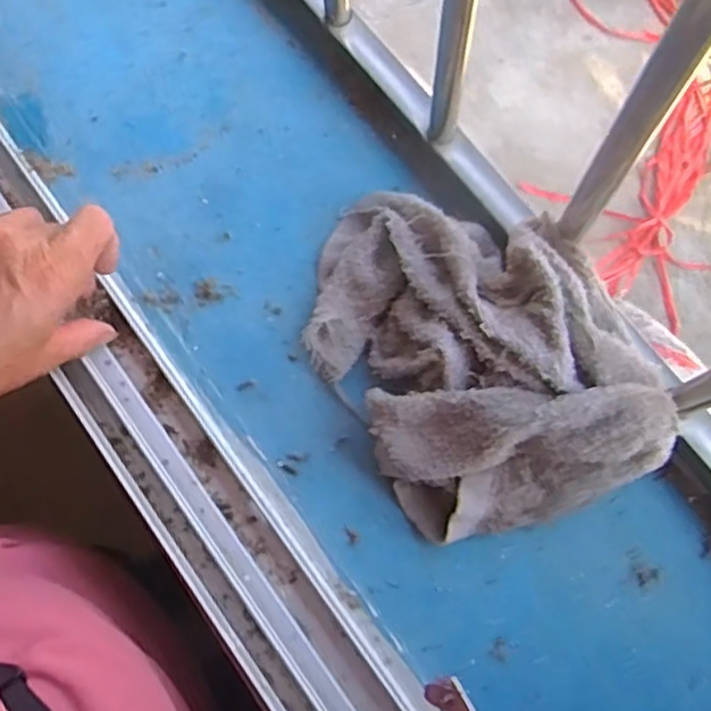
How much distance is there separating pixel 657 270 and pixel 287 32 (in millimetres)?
1186

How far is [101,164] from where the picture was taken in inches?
18.45

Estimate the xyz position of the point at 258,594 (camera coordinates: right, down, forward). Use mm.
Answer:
(-51, 125, 382)

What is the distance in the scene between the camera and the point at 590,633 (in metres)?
0.40

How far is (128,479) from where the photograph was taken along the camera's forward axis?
0.39m

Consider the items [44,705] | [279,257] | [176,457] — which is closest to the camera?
[44,705]

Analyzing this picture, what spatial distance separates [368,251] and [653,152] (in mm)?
1302

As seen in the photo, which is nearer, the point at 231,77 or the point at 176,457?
the point at 176,457

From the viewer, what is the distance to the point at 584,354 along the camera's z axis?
1.228ft

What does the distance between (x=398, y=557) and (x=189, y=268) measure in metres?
0.21

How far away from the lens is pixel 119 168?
467mm

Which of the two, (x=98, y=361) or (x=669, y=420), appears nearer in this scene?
(x=669, y=420)

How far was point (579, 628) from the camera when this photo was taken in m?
0.40

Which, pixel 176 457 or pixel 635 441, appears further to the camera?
pixel 176 457

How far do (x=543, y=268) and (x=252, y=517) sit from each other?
20.4cm

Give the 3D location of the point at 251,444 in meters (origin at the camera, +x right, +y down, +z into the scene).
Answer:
(-0.059, 0.051, 0.418)

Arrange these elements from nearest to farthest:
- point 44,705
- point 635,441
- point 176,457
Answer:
point 44,705 < point 635,441 < point 176,457

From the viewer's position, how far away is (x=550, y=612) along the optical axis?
399 millimetres

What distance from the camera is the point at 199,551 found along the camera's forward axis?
39.0cm

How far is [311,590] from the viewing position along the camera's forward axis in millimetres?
394

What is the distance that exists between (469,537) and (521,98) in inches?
56.00

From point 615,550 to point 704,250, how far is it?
3.979 feet

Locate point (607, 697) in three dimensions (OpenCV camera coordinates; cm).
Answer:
(13.3, 18.1, 38.7)
